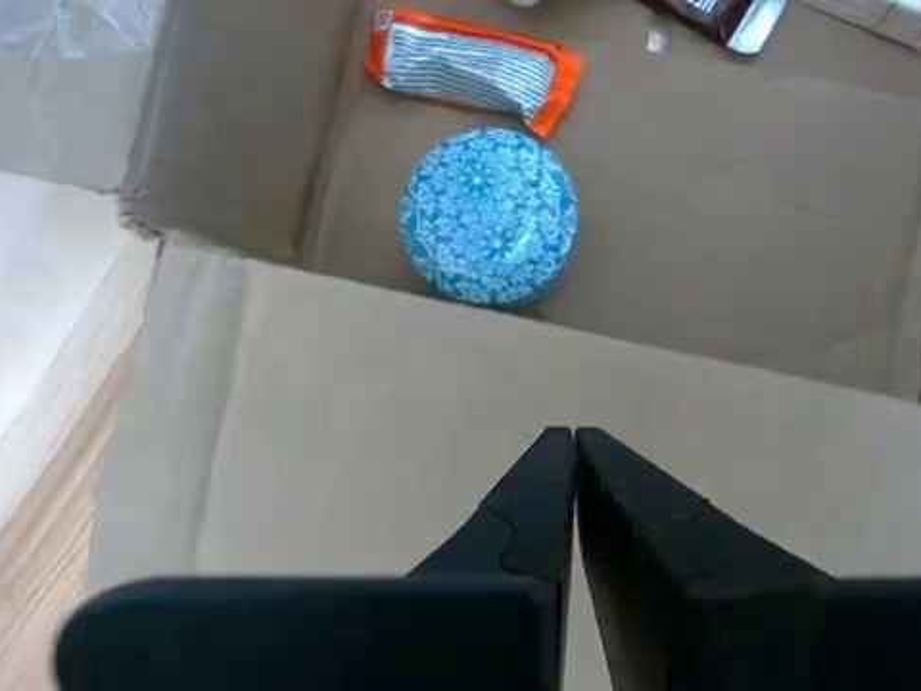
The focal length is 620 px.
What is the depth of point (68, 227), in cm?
26.3
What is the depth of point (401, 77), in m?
0.253
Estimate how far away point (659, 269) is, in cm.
25.4
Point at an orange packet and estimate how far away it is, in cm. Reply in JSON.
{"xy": [472, 66], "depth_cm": 25.2}
